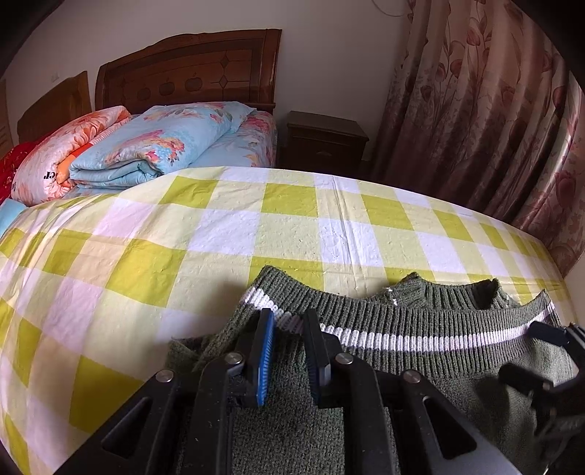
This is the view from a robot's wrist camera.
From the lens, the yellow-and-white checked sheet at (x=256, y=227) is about 20.2 centimetres away.
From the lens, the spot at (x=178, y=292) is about 14.9 centimetres away.
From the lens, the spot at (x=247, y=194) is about 23.3 centimetres away.
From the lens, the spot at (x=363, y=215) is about 23.0 centimetres away.
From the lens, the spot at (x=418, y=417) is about 4.5 centimetres away.
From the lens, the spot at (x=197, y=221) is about 19.9 centimetres away.
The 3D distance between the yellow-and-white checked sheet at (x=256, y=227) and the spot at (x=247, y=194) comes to 5.3 centimetres.
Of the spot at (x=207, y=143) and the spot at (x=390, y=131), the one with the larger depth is the spot at (x=390, y=131).
